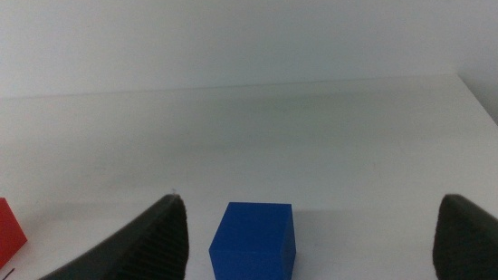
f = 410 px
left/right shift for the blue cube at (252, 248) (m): 0.031 left
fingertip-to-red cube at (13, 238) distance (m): 0.344
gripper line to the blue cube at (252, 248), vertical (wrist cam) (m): 0.106 down
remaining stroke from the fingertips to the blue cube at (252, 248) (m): 0.129
